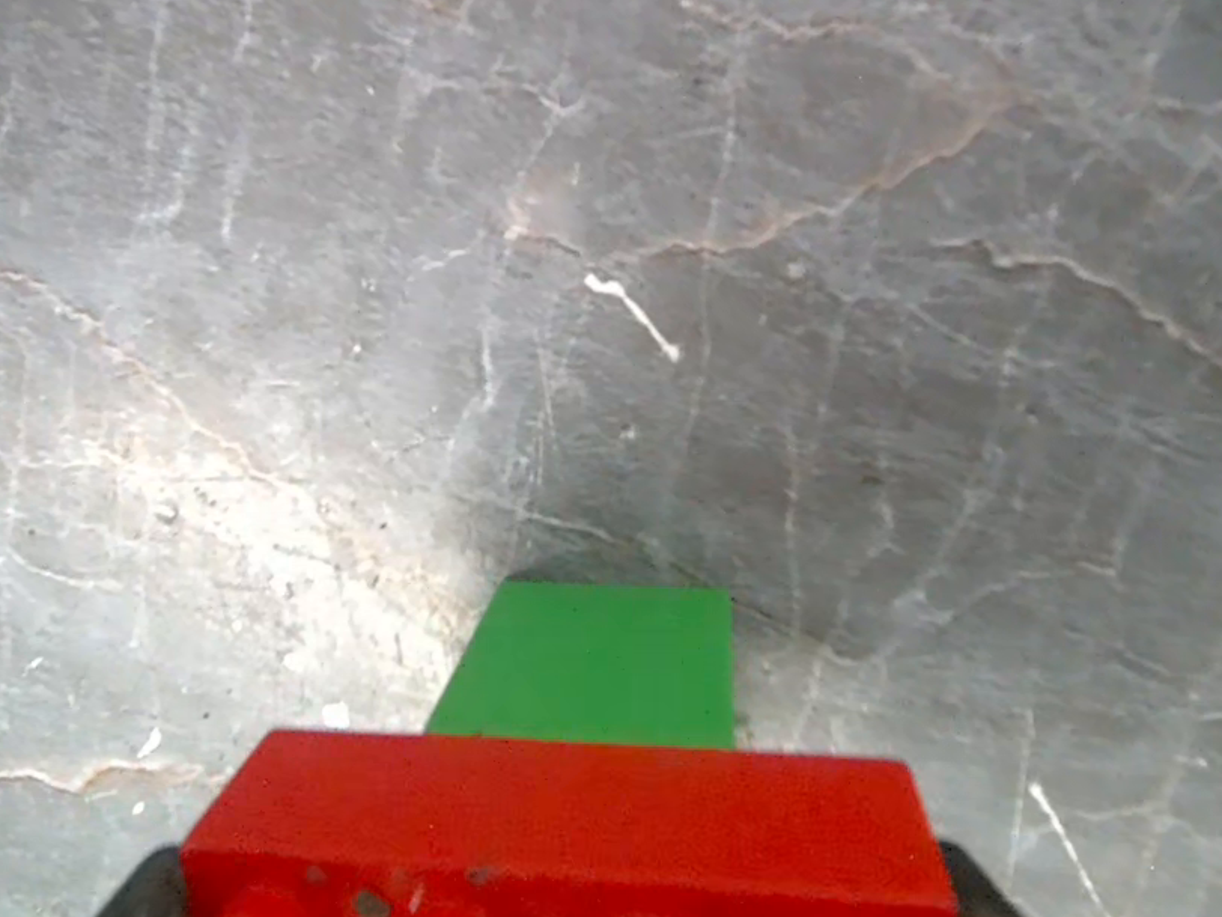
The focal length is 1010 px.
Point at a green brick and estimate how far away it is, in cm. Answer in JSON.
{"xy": [602, 666], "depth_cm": 11.9}
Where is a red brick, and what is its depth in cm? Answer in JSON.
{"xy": [569, 830], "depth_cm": 8.6}
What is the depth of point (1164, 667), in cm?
12.8
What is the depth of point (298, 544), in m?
0.145
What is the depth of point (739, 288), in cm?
13.0
